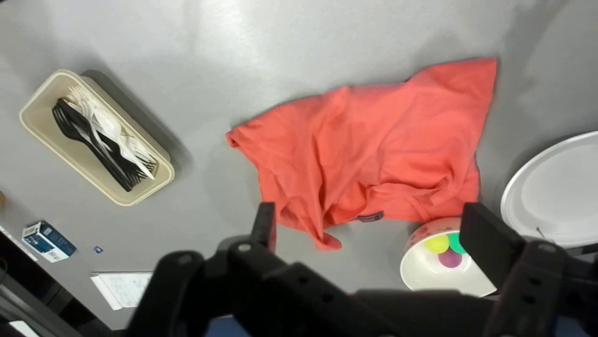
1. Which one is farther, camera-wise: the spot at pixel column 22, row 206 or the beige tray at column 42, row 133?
The spot at pixel column 22, row 206.
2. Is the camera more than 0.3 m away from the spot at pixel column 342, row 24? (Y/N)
Y.
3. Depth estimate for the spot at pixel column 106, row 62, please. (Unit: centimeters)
50.7 cm.
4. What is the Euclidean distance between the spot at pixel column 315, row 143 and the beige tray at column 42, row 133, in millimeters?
434 mm.
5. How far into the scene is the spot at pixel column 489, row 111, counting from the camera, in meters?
0.488 m.
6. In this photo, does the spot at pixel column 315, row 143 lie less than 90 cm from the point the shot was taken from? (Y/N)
Y.
